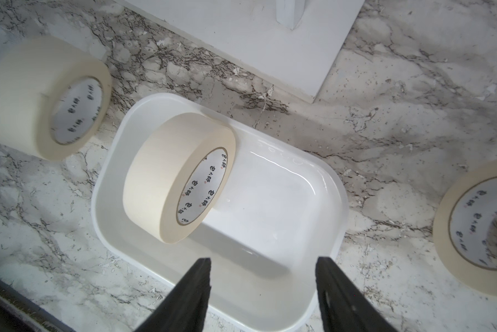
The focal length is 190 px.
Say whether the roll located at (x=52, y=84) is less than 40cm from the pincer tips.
Yes.

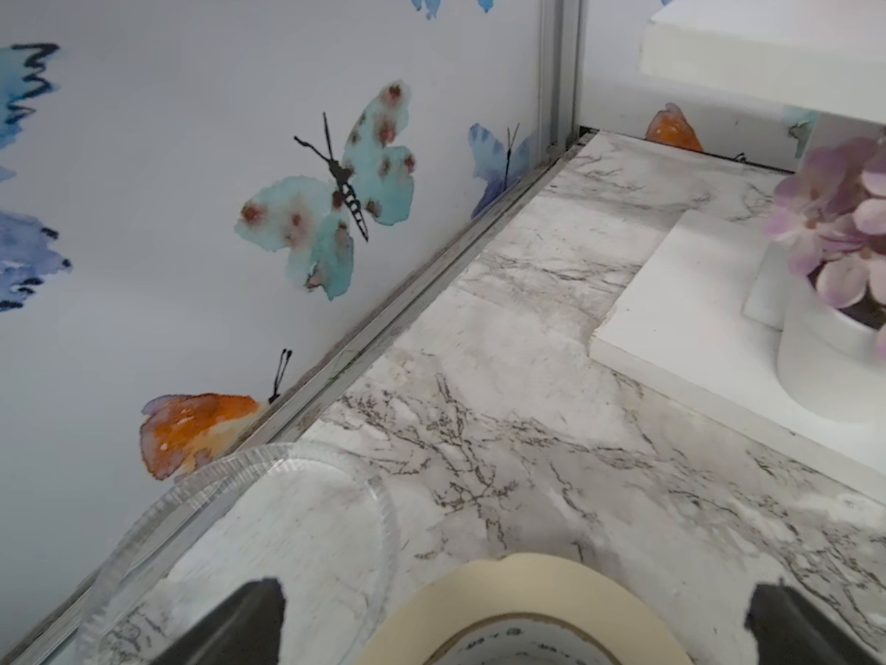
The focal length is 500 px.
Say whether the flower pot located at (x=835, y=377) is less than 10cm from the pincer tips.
No.

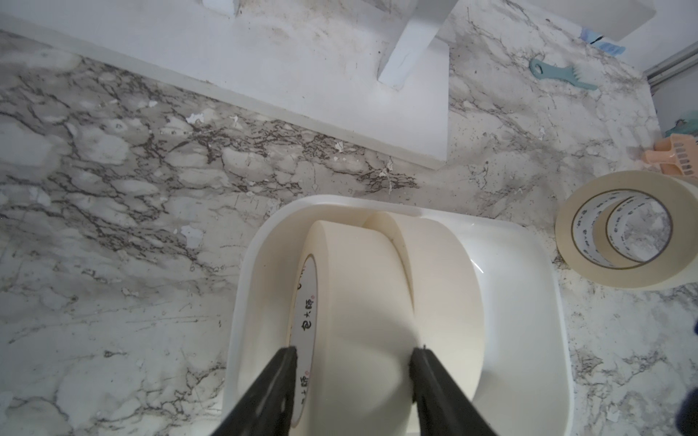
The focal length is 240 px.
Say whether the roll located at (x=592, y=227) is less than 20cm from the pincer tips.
No.

